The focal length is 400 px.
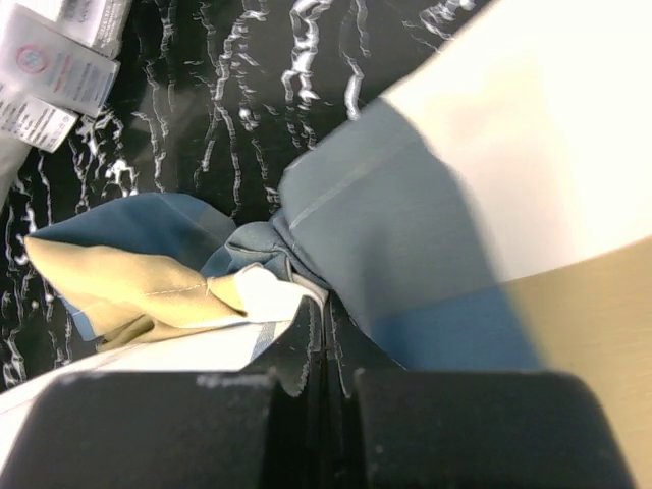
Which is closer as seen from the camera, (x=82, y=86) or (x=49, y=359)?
(x=82, y=86)

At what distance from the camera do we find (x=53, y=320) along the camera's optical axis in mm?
404

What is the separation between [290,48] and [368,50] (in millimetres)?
64

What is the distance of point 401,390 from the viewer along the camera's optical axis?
0.03m

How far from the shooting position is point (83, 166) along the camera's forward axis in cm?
38.2

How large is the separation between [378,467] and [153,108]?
39.3cm

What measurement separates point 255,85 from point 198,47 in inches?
2.56

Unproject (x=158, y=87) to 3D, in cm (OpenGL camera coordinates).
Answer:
(-15.4, 14.5, -35.5)

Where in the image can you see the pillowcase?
(295, 255)

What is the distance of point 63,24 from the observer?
0.28 m

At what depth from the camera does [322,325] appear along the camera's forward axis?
0.11 metres

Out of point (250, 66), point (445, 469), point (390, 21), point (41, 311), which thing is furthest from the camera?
point (41, 311)

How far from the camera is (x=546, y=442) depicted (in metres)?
0.03

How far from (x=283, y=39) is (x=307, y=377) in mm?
317

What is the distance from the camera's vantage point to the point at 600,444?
30 millimetres

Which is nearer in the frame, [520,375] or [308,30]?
[520,375]

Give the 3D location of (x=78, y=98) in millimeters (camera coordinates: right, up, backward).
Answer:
(-205, 123, -322)

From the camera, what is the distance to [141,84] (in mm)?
359
